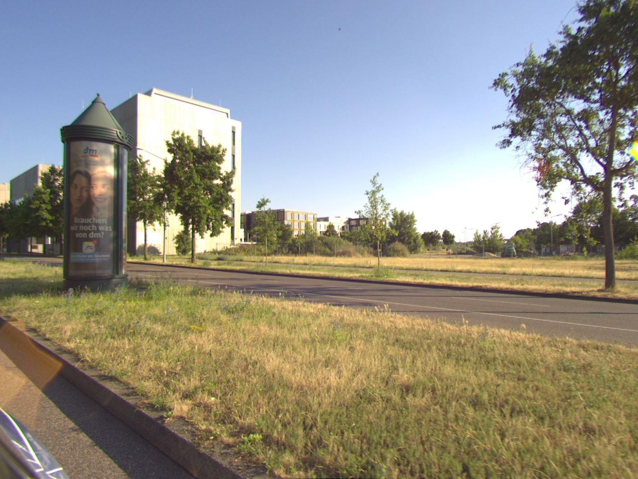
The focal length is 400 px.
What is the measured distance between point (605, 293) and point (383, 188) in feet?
35.9

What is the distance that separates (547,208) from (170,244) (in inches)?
2224

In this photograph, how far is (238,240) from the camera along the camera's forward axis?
72.1 meters

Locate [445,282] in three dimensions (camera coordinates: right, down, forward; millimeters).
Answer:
(5483, 1797, 17012)

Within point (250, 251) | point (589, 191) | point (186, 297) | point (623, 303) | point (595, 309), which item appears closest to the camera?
point (186, 297)

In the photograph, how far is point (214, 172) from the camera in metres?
34.9

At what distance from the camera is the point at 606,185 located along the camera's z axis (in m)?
15.2

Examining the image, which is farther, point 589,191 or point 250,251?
point 250,251

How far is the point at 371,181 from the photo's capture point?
20781 millimetres

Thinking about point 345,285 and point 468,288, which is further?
point 345,285

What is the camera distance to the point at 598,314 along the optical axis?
9.29 m

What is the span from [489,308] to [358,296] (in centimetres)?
421

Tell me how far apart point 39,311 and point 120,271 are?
3409 millimetres

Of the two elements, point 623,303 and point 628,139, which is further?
point 628,139

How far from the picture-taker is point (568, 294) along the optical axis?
13.2 m

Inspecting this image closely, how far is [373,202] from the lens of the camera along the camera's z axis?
68.4ft

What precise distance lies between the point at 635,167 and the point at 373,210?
36.6 ft

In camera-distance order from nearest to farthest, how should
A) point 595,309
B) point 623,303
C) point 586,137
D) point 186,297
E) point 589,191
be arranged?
point 186,297, point 595,309, point 623,303, point 586,137, point 589,191

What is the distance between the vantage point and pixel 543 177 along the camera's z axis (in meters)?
15.7

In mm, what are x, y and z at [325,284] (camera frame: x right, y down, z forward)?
(308, 2015, 18364)

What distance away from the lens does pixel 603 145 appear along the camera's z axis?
43.9ft

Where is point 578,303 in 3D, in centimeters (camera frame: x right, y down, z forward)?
(786, 187, 1168)

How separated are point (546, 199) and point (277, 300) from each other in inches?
543
